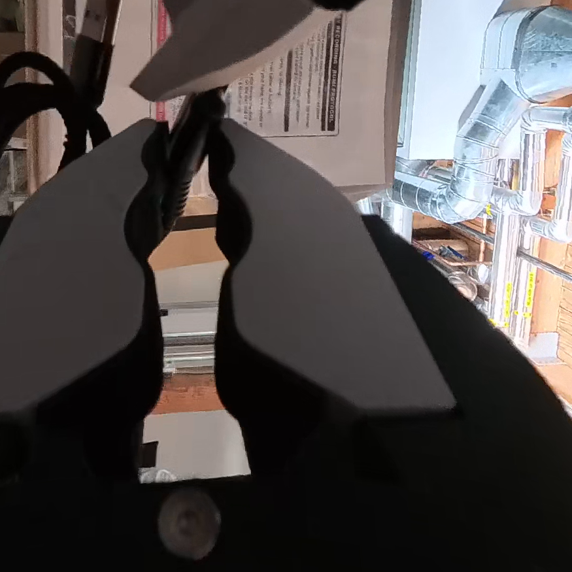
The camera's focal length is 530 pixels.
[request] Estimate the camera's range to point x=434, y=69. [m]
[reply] 2.797 m
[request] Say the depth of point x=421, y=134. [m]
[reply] 2.922 m
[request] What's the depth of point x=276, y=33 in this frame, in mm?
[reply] 69 mm
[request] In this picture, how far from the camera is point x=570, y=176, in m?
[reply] 2.814 m
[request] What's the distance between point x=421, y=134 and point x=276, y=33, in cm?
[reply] 305.7 cm
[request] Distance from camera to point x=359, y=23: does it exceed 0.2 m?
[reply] yes
